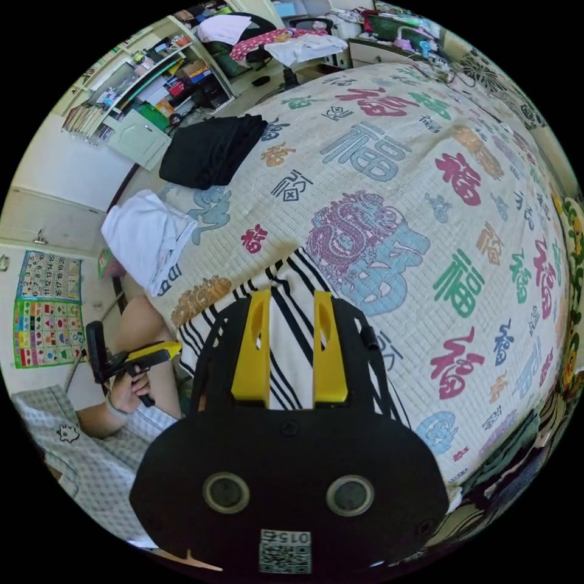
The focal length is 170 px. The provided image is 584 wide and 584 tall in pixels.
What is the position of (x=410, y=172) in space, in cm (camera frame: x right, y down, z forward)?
(20.9, -22.0, 20.7)

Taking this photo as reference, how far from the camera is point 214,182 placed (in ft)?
0.913

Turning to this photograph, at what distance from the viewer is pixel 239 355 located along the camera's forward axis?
7.3 centimetres

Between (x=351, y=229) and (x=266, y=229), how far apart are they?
0.137 meters

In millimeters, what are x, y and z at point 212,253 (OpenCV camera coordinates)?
(-152, -82, 296)

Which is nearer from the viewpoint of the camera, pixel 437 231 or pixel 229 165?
pixel 437 231

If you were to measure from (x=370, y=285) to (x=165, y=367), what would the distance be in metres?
0.450

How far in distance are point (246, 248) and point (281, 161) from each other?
185 mm

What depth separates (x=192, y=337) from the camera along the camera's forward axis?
0.282 metres

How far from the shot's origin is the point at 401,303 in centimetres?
21.5

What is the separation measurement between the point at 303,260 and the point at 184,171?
0.333 meters

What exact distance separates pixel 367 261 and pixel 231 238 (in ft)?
0.763

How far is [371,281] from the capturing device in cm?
22.6

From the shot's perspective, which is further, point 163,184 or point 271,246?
point 163,184

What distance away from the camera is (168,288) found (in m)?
0.304

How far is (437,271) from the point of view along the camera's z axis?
7.89 inches

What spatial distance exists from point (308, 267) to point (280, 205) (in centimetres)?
12.0

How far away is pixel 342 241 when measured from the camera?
23.8 centimetres

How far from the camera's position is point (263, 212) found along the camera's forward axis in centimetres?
27.0

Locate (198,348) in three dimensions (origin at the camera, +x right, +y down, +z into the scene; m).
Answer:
(-0.176, 0.095, 0.281)

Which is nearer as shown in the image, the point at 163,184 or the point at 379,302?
the point at 379,302
